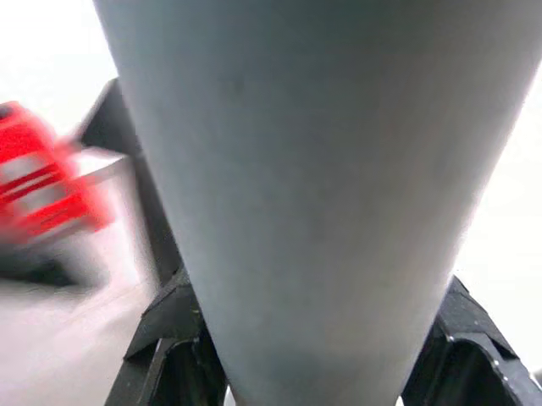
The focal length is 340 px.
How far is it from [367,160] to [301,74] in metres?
0.012

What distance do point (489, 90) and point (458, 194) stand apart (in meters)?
0.013

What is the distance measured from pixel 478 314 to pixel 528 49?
4.7cm

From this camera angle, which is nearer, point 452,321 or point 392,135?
point 392,135

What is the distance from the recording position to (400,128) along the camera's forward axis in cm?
3.6

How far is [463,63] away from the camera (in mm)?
33

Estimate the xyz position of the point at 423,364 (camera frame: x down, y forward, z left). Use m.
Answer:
(0.030, 0.062, -0.028)

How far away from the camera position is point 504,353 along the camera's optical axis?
5.8cm

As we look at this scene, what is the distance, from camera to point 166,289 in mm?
70

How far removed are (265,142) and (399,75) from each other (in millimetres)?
15

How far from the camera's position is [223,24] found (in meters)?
0.032

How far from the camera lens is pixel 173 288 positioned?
0.230 feet

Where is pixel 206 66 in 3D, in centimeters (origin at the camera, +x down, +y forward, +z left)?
(-1.4, 3.5, 0.7)

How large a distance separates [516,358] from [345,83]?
0.056 meters

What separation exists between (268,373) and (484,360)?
3.6 cm

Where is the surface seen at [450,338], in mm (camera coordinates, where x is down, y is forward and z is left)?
(24, 58, -31)

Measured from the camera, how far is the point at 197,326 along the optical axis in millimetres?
61

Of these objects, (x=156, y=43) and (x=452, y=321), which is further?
(x=452, y=321)

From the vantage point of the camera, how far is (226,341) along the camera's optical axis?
57mm

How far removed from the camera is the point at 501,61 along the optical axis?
35mm

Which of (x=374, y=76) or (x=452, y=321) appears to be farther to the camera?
(x=452, y=321)
